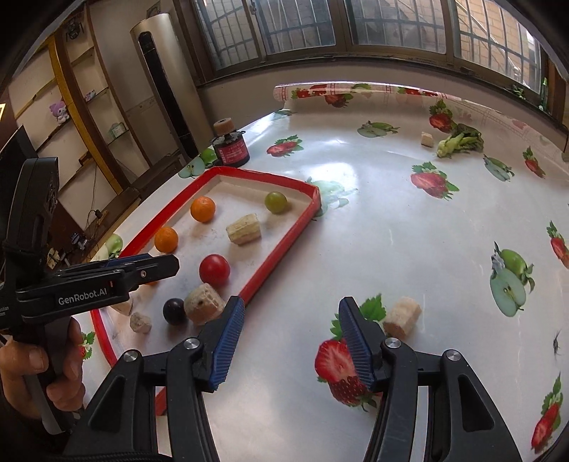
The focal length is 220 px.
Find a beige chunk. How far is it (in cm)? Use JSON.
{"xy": [204, 304], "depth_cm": 17.2}
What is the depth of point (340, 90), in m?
0.381
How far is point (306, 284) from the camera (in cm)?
20.2
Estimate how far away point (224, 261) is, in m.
0.209
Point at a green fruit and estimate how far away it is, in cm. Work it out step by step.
Position in the image: (275, 201)
Opposite edges: (267, 194), (284, 210)
Span in pixels = sqrt((284 - 267)^2 + (210 - 194)^2) = 23 px
Real span ≈ 2.8 cm
Depth = focal length * real span / span in pixels = 220 * 2.8 / 23 = 26.8 cm
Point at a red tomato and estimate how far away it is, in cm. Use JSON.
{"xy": [214, 267], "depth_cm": 20.2}
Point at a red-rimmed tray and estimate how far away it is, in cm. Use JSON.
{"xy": [238, 191], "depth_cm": 31.7}
